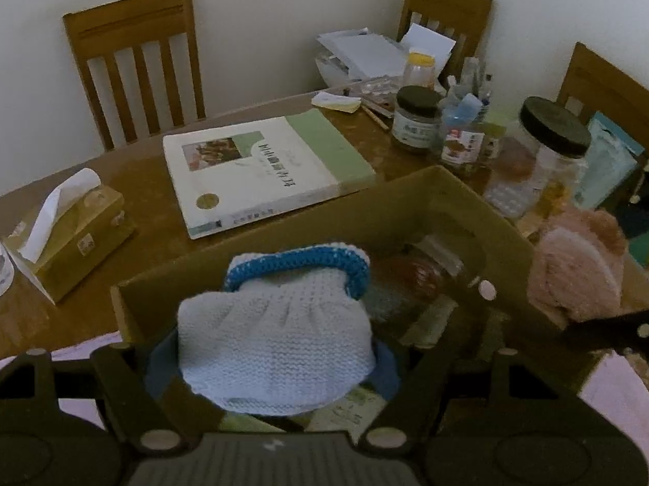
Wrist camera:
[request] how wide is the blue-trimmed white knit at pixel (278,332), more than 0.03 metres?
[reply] yep
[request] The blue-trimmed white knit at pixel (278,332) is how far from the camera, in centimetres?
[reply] 11.5 centimetres
